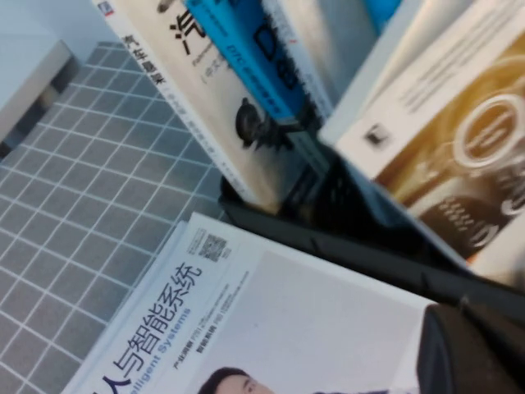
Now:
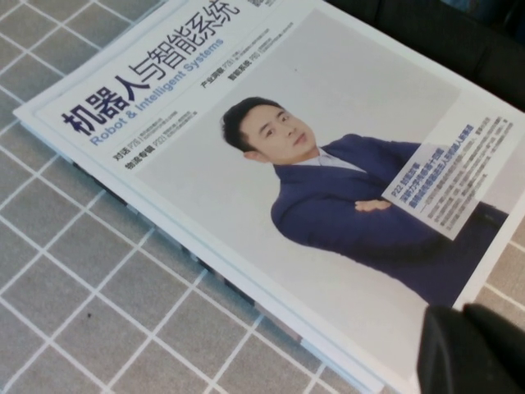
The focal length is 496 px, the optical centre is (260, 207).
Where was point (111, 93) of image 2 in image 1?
out of view
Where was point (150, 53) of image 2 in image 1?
[130, 342]
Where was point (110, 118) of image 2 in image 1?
out of view
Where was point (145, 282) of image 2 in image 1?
out of view
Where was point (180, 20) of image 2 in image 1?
[153, 297]
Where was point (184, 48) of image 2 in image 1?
[158, 328]
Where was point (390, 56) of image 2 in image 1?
[341, 286]
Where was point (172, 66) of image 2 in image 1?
[149, 351]
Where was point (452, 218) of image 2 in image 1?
out of view
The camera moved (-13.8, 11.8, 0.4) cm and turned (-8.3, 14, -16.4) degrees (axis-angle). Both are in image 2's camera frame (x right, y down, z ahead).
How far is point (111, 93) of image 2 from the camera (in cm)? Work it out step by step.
Same point in image 1: out of view, so can't triangulate
Depth: about 35.2 cm
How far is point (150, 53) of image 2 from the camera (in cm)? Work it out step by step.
Same point in image 1: (130, 342)
Lens distortion: small
With the camera's turn undone = (130, 342) rotated by (8.3, -14, 16.4) degrees = (-32, 215)
Parallax in x = -32 - 150 = -182 px
Pixels from centre = -32 - 260 = -292 px
Depth = (focal length * move right - pixels from centre * move ahead) / parallax = (496 * (-13.8) - (-292) * 0.4) / (-182) = (-6844.8 - (-116.8)) / (-182) = -6728 / (-182) = 37.0 cm
